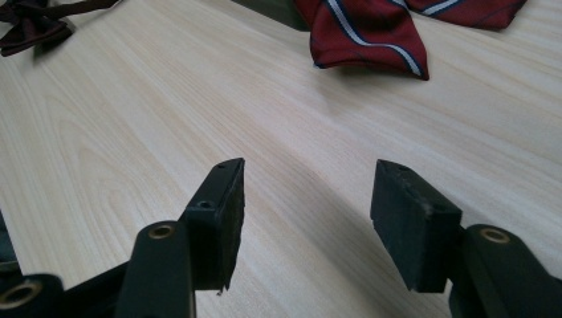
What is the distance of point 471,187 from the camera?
0.408 ft

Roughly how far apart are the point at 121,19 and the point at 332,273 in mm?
278

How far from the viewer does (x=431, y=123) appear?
0.140 metres

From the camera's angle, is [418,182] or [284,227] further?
[284,227]

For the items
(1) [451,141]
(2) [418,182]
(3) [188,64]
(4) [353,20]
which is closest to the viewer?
(2) [418,182]

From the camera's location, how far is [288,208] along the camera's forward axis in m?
0.145

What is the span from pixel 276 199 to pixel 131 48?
0.188 meters

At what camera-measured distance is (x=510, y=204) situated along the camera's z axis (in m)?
0.118

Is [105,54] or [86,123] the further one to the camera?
[105,54]

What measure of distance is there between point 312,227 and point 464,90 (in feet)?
0.333

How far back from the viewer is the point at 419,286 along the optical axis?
2.87 inches

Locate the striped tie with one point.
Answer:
[371,36]

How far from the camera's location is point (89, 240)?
17.2cm

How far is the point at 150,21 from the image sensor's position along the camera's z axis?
244 millimetres

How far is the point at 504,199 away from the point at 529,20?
0.322ft

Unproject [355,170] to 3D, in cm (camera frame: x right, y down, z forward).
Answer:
(3.7, 0.6, 14.2)

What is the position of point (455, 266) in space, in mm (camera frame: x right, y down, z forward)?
(42, 26, 69)

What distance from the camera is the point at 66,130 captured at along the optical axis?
22.0 centimetres
